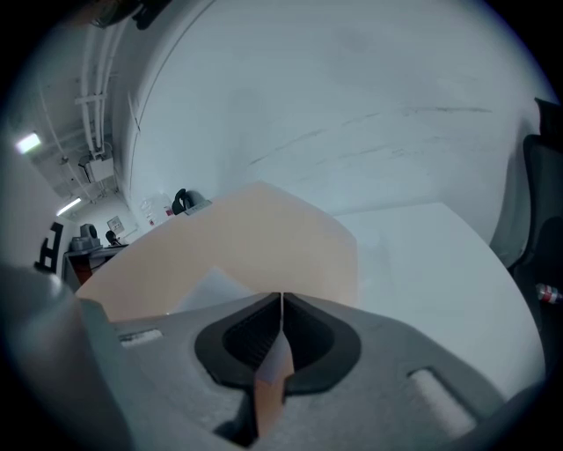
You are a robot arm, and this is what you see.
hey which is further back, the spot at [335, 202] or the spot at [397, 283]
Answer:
the spot at [335, 202]
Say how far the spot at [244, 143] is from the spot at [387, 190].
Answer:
24.2 inches
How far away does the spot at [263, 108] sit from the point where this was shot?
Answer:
17.0 inches
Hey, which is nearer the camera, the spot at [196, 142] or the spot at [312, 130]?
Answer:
the spot at [312, 130]
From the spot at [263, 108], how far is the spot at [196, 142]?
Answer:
18.9 inches
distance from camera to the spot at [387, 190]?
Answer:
15.5 inches
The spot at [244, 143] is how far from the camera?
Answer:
21.1 inches
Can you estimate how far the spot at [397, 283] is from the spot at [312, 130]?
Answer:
22.4 inches
